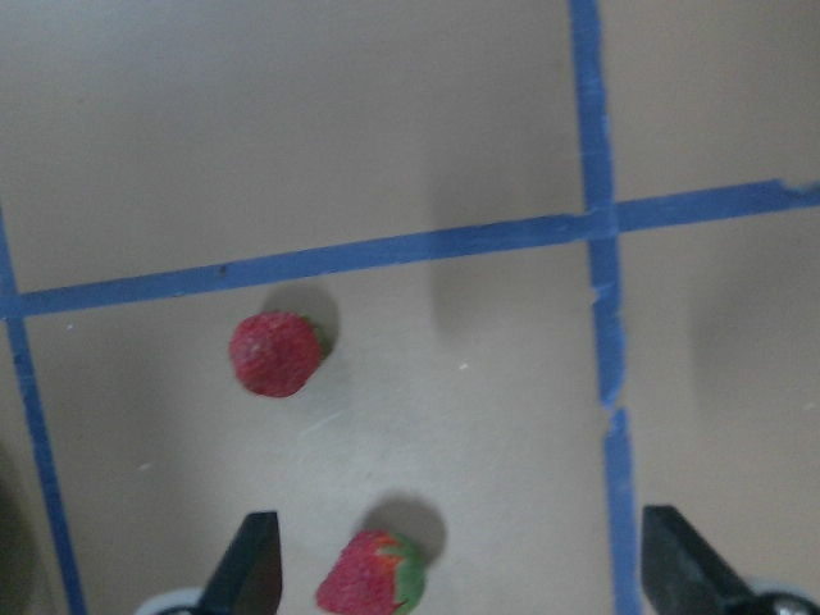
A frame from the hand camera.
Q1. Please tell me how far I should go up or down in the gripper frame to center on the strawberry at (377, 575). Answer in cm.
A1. You'd move 3.8 cm down.

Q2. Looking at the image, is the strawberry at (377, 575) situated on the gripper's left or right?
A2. Easy: left.

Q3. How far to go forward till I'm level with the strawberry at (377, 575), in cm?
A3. 4.0 cm or so.

